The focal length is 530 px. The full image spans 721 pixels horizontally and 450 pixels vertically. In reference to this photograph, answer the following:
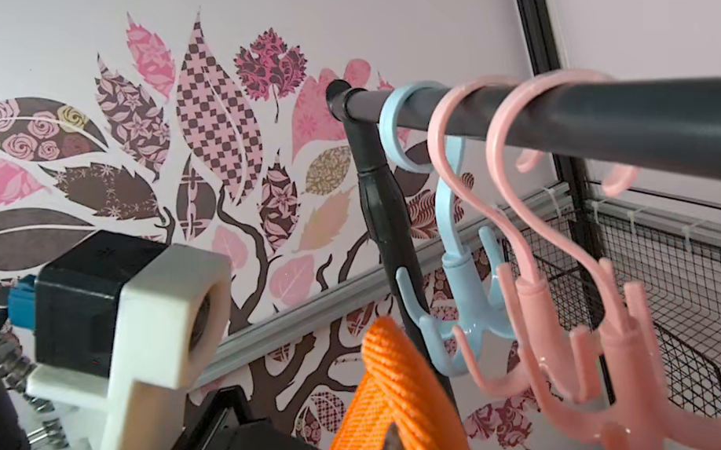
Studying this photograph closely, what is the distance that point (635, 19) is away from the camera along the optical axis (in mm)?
561

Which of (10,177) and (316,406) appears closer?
(10,177)

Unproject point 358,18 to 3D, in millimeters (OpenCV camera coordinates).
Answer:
(-1, -254, 668)

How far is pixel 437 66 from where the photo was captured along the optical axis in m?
0.706

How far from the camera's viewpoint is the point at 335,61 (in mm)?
673

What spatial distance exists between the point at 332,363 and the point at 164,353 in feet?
1.981

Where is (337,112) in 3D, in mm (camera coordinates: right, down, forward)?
(-15, -77, 379)

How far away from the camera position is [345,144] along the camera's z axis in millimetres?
697

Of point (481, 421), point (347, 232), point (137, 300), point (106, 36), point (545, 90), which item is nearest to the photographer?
point (545, 90)

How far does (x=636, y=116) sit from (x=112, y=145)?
0.629 m

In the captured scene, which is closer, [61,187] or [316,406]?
[61,187]

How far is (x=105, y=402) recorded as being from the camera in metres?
0.172

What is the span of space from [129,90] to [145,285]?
0.525 m

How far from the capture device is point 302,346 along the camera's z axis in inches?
29.06

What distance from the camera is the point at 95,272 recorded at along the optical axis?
16.6cm

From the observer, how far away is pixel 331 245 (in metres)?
0.720

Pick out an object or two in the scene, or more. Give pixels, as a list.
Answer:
- strap [407, 398]
- pink hook [618, 423]

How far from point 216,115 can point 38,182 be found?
19.5 cm
